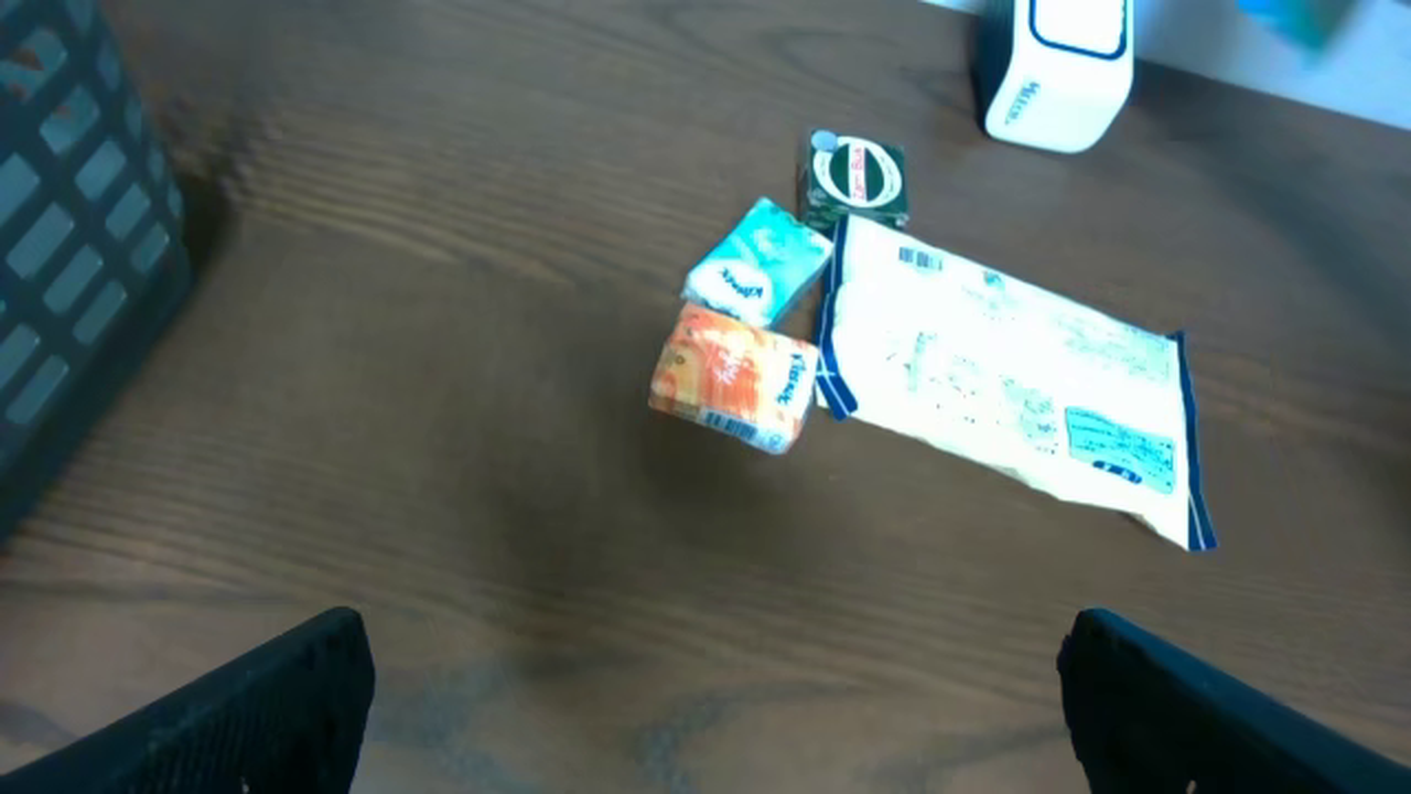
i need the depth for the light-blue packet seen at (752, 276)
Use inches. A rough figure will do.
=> It's roughly 15in from the lens.
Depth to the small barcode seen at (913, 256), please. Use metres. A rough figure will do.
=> The depth is 0.38m.
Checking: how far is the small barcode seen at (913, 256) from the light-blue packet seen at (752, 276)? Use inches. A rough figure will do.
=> That's roughly 3in.
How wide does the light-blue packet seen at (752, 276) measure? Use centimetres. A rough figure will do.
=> Around 5cm across.
